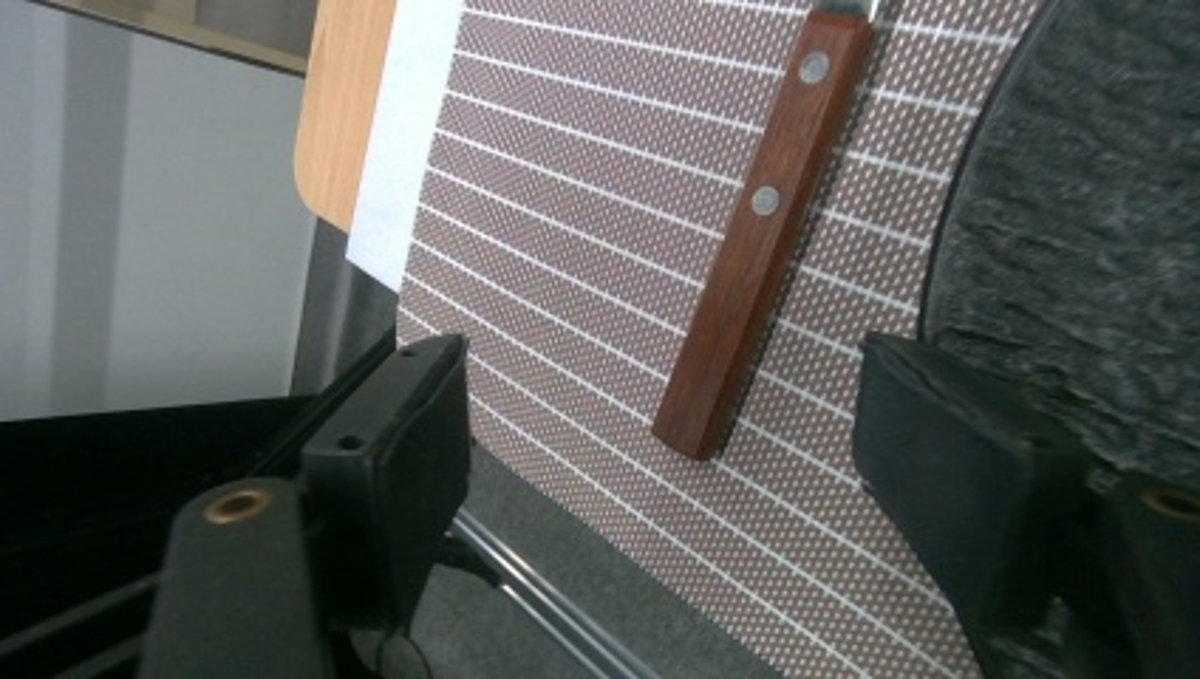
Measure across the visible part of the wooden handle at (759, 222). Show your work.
Physical size ~ 1.6 cm
Edges: (734, 213), (802, 239)
Apparent size = sqrt((802 - 734)**2 + (239 - 213)**2) = 73 px
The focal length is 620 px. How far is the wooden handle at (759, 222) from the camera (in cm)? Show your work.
Distance = focal length * physical size / apparent size = 620 * 1.6 / 73 = 13.6 cm
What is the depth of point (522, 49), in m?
0.183
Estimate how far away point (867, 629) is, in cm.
13.1
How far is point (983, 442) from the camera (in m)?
0.070
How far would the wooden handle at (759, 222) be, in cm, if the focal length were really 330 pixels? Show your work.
Distance = focal length * physical size / apparent size = 330 * 1.6 / 73 = 7.2 cm
